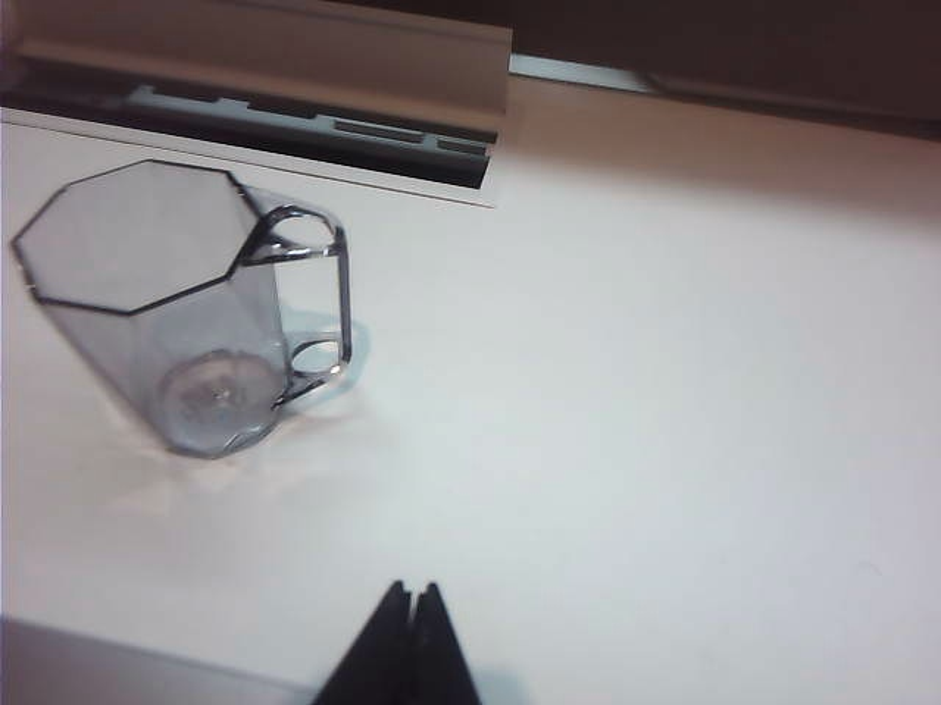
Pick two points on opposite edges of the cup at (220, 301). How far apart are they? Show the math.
Actual size: about 12.3 cm
Edge pixels: (99, 173), (306, 391)
Size in the image = sqrt((306 - 99)^2 + (391 - 173)^2) = 301 px
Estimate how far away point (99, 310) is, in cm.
20.9
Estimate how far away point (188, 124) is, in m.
0.45
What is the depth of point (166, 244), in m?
0.26
